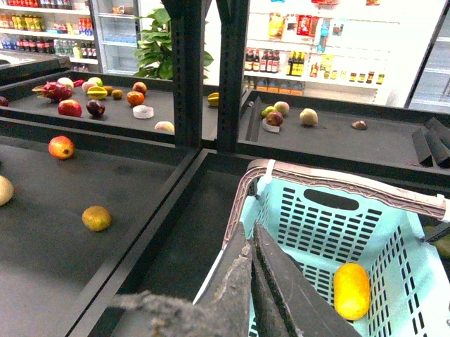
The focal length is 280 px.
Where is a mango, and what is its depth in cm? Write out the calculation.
Location: (351, 289)
Edge pixels: (351, 262), (351, 320)
Span in the image = 320 − 262 = 58 px
Actual span ≈ 10.9 cm
Depth = focal length × actual span ÷ span in the image = 280 × 10.9 ÷ 58 = 52.6 cm
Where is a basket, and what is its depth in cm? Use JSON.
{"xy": [394, 232], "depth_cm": 51.4}
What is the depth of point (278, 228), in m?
0.622
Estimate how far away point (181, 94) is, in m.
0.855
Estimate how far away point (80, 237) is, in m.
0.650
